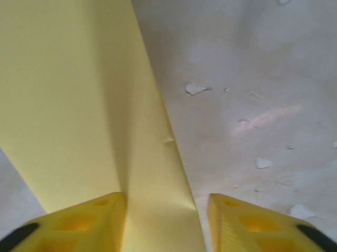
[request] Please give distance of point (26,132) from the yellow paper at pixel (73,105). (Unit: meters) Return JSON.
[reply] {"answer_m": 0.031}
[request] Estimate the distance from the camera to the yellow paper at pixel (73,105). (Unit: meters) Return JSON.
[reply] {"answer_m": 0.096}
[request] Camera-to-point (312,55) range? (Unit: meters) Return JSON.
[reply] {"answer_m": 0.090}
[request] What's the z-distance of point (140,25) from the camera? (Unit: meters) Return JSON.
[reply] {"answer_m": 0.088}
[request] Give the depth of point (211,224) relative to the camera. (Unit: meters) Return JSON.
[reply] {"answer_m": 0.089}
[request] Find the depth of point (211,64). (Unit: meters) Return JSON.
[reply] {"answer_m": 0.092}
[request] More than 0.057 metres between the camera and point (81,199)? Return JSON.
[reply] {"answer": true}
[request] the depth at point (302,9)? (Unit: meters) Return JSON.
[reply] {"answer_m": 0.084}
